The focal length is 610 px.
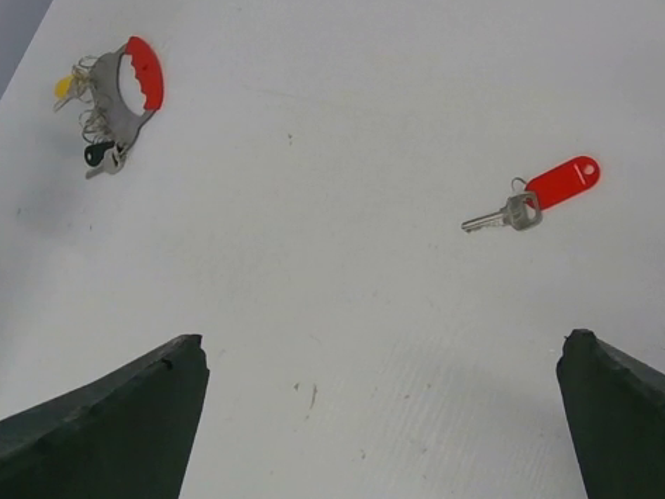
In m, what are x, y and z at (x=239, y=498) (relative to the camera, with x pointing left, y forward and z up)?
(0.064, 0.427, -0.175)

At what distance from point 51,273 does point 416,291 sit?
0.406 meters

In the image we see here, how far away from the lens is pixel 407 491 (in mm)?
365

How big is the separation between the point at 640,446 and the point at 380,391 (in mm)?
306

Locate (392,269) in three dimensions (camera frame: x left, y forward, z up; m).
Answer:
(-0.043, 0.424, -0.014)

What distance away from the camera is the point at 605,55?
1.292 feet

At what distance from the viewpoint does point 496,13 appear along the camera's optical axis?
1.484 feet

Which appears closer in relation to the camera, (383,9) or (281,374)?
(281,374)

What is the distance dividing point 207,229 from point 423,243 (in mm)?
207

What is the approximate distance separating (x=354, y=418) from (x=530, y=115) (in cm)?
23.7

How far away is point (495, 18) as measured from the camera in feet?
1.483

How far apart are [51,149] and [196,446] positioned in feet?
1.369

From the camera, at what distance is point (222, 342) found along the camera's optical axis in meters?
0.484

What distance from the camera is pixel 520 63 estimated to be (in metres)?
0.426

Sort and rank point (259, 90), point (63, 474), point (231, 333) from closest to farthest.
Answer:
point (63, 474) → point (231, 333) → point (259, 90)

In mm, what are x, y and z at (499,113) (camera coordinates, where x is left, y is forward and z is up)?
(-118, 422, 96)

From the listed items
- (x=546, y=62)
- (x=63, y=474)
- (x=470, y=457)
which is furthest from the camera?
(x=546, y=62)

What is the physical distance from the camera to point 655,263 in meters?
0.333

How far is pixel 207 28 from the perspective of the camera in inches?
24.99

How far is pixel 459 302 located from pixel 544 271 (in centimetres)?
5.8

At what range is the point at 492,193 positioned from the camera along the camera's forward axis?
0.403 metres

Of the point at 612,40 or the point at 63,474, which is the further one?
the point at 612,40

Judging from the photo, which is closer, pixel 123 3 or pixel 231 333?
pixel 231 333
